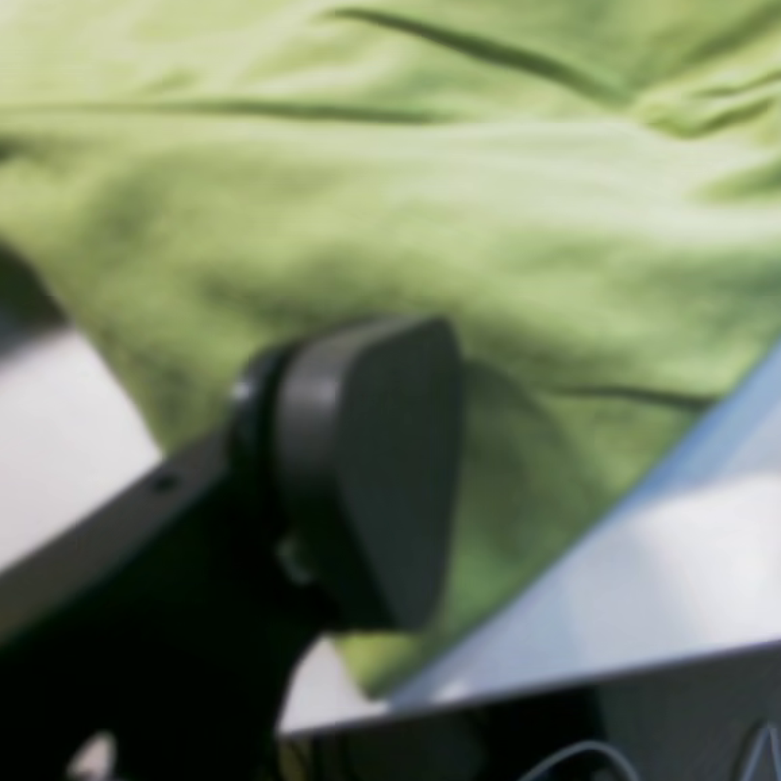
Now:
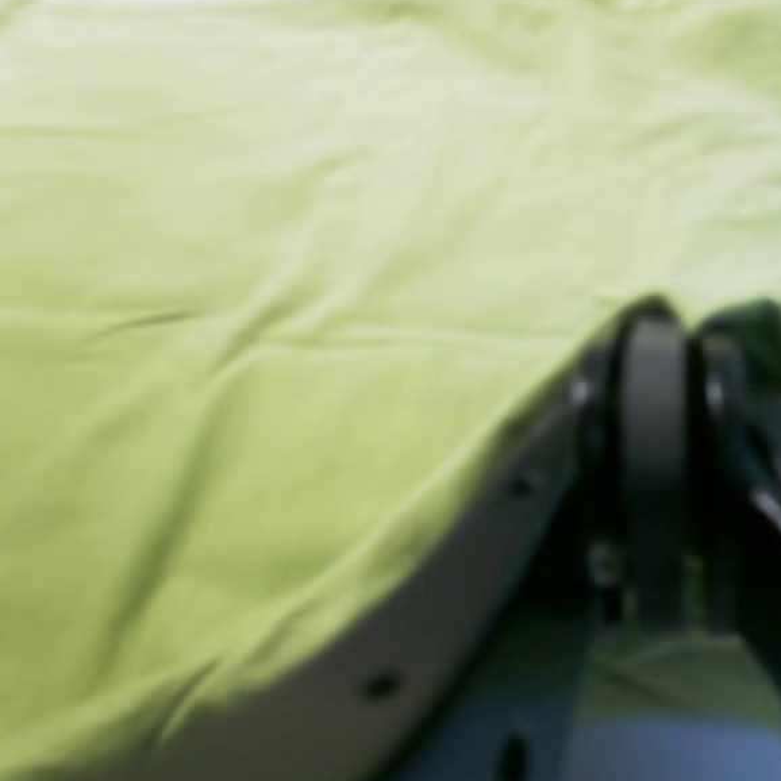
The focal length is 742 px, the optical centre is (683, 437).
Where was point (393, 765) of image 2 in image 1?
on the gripper
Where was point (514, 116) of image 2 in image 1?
out of view
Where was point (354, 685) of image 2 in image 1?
on the gripper
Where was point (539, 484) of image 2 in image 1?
on the gripper
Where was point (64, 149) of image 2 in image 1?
out of view
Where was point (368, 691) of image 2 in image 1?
on the gripper
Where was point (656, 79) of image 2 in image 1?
out of view
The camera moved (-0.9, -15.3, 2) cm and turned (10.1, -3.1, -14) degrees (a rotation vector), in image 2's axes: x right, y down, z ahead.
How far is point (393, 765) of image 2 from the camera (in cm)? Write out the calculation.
Same point in image 1: it moves with the camera, so can't triangulate
Depth ≈ 5.0 cm
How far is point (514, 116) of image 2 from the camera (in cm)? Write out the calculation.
Same point in image 1: out of view, so can't triangulate
Depth ≈ 28.4 cm
